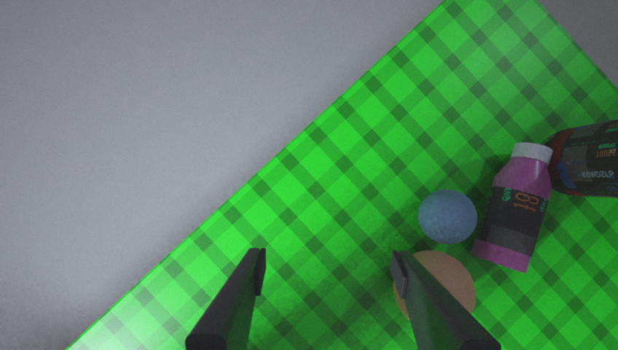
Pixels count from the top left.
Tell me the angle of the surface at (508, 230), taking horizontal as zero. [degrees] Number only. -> 33
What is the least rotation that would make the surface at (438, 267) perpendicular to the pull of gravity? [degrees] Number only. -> 50
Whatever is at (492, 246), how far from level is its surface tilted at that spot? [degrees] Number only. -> 53
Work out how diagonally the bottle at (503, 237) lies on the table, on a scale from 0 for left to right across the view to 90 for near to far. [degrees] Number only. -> 72
